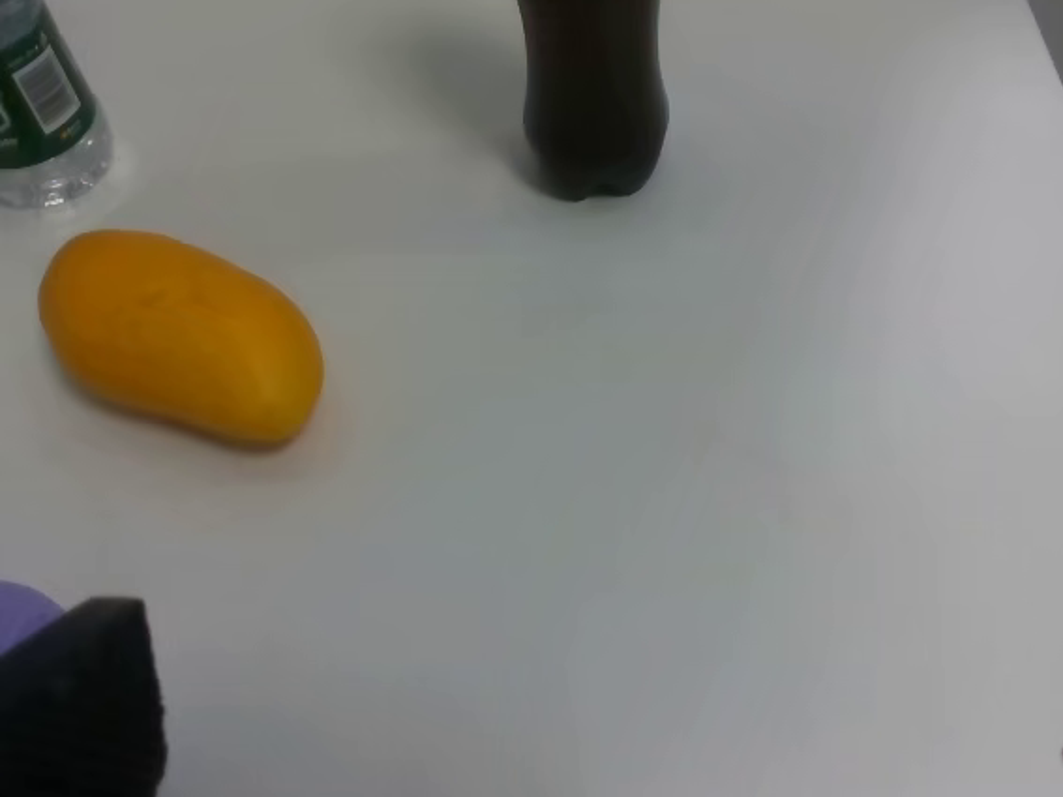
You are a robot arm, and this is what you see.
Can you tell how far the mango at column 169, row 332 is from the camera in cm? Somewhere near 40.0 centimeters.
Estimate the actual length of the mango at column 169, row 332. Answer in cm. I'd guess 10.7 centimeters.
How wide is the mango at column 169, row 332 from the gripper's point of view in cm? roughly 6.3 centimeters
